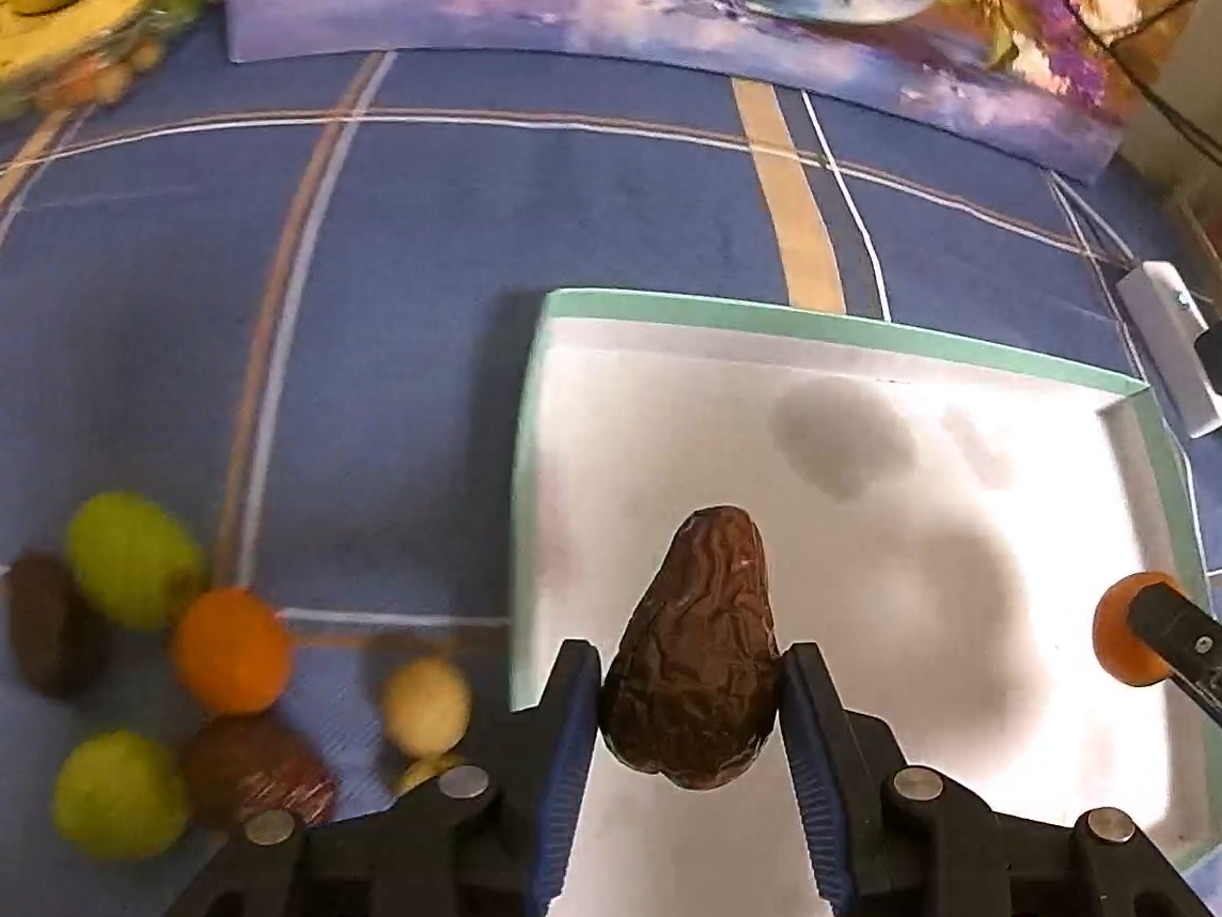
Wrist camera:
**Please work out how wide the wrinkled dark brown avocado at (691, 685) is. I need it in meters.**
It measures about 0.030 meters.

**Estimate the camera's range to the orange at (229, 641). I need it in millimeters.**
The orange at (229, 641) sits about 139 millimeters away.

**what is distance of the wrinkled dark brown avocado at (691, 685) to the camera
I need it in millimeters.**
Somewhere near 110 millimeters.

